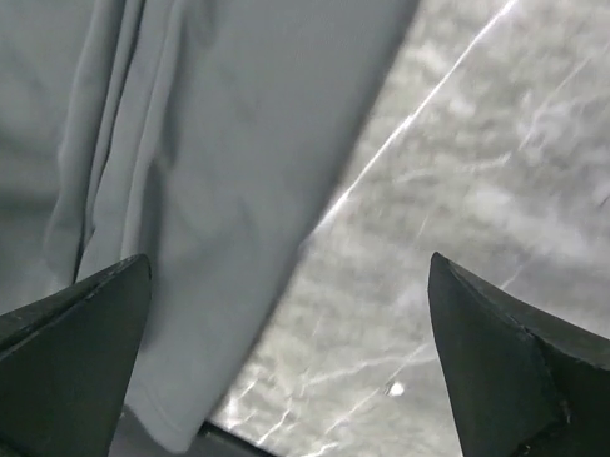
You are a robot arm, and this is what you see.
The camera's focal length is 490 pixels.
Question: From where this photo was taken, how far away is pixel [578, 162]?
Answer: 18.3 cm

Question: Does pixel [337, 79] fall at a range of less than 8.2 cm from the camera?
Answer: no

Question: Less than 60 cm between the lens and pixel [263, 326]?
Answer: yes

Question: What is the range offset of pixel [129, 401] behind pixel [569, 264]?
Answer: 10.0 cm

